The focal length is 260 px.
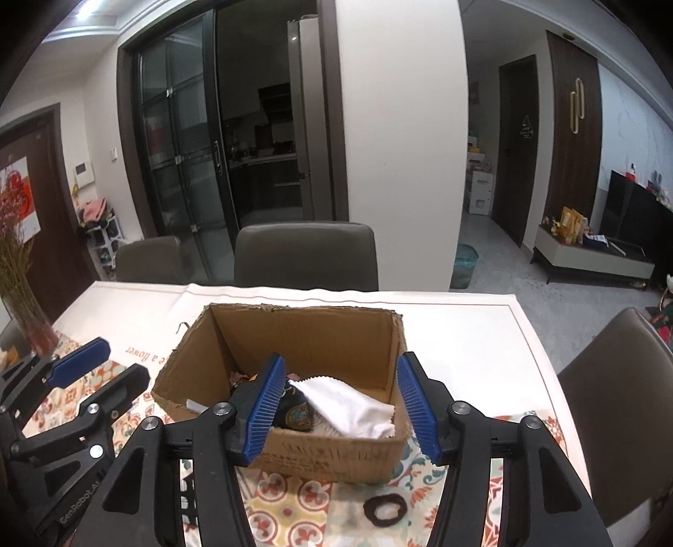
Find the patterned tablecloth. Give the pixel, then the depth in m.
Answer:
[303,497], 0.229 m

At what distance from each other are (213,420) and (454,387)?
0.361m

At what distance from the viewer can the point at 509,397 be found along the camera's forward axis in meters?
0.309

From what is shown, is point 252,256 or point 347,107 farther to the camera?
point 347,107

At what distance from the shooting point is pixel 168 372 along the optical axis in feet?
0.695

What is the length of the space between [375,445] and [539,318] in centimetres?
185.5

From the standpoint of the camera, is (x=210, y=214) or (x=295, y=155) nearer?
(x=210, y=214)

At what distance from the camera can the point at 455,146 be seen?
1.012 meters

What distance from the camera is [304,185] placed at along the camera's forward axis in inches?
58.96

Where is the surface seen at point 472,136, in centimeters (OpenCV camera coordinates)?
(194.4, -224.9, 296.5)

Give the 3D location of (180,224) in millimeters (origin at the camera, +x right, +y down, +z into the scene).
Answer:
(-1171, -476, 1597)

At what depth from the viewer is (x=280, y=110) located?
8.986ft

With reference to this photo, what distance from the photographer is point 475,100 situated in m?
2.683

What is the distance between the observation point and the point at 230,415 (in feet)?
0.239

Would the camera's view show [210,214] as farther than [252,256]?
Yes

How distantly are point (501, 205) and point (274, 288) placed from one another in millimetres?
3144

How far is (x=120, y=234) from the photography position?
1.510m

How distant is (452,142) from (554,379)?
1.112 meters
